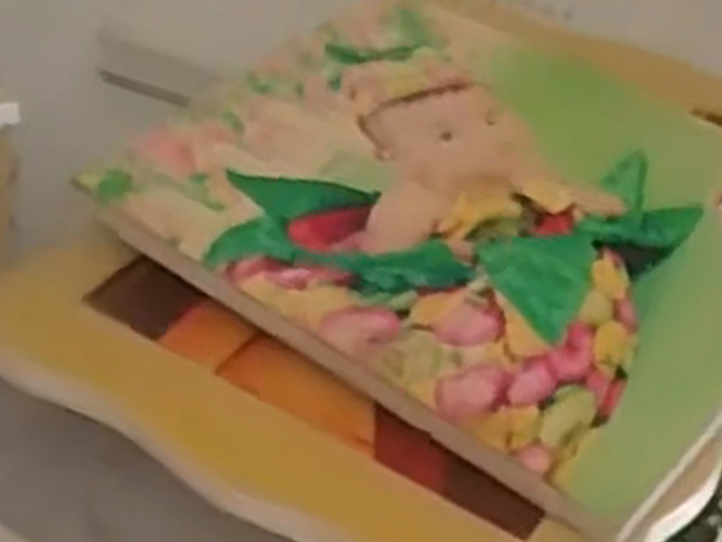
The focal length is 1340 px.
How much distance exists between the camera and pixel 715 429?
44.3cm

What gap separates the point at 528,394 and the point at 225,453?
0.102m

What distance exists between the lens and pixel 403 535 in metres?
0.429

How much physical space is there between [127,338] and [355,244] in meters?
0.090

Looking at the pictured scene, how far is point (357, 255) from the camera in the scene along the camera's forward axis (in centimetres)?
49.1

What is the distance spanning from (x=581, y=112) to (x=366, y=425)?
183 millimetres

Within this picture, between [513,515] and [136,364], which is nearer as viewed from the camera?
[513,515]

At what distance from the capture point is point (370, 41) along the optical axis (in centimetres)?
59.6

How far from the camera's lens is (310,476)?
0.444 metres

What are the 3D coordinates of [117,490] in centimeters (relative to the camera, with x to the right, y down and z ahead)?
(-9.2, 8.3, 51.4)

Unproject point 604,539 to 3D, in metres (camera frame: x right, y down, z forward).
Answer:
(0.074, 0.081, 0.411)

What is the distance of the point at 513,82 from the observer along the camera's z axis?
1.891 feet

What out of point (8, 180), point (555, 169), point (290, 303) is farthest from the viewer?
point (8, 180)

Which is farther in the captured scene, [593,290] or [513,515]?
[593,290]

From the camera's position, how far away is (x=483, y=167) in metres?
0.529

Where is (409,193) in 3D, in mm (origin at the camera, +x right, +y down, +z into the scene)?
(19, -30, 517)

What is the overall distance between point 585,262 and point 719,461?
0.280 feet

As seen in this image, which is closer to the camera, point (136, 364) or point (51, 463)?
point (136, 364)

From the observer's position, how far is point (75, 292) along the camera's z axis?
51.0 centimetres

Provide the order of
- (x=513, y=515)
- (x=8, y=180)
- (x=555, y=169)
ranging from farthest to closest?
1. (x=8, y=180)
2. (x=555, y=169)
3. (x=513, y=515)

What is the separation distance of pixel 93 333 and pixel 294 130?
12.0 centimetres

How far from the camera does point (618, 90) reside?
57.6 cm

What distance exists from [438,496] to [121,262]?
16.8 cm
